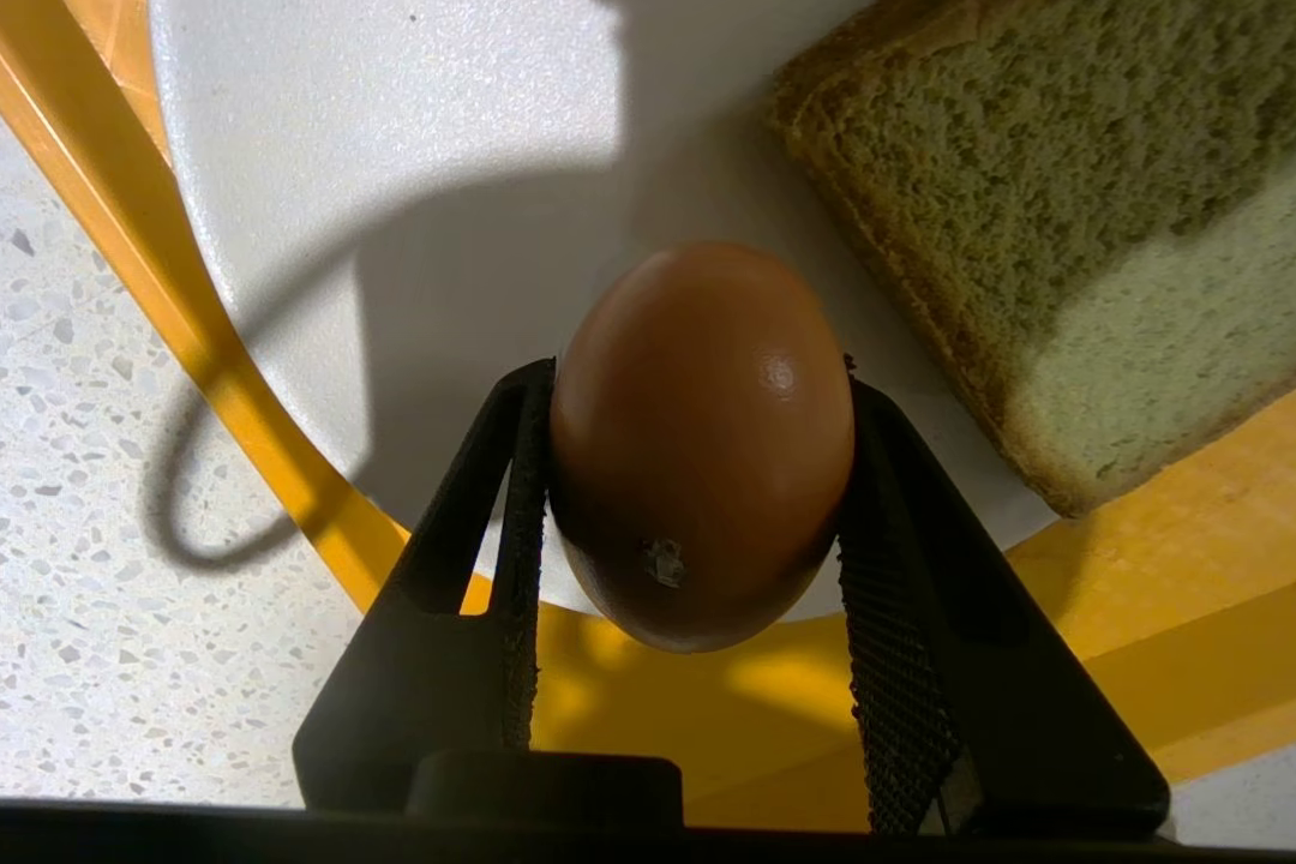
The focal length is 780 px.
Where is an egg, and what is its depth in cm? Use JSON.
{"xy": [702, 412], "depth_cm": 9.1}
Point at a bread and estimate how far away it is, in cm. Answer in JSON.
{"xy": [1091, 163], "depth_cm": 11.9}
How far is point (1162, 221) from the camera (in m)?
0.12
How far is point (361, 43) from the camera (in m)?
0.10
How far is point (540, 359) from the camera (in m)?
0.14
